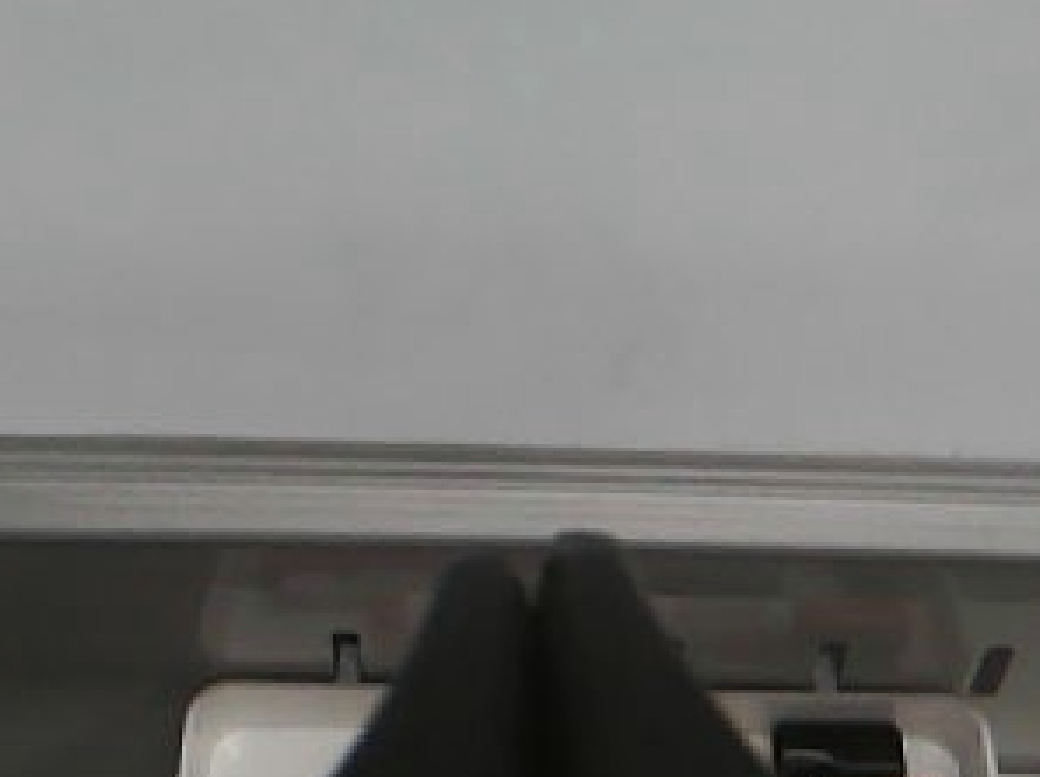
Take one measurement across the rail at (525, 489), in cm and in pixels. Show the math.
True span ≈ 1.5 cm
Edges: (524, 541), (526, 457)
Apparent span = √((526 − 524)² + (541 − 457)²) = 84 px
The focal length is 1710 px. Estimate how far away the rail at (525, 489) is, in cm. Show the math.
Distance = focal length × true span / apparent span = 1710 × 1.5 / 84 = 30.5 cm
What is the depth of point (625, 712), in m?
0.09
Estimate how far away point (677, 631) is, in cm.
41.7
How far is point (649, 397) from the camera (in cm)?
30.7
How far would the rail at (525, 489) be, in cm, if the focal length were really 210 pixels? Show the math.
Distance = focal length × true span / apparent span = 210 × 1.5 / 84 = 3.8 cm
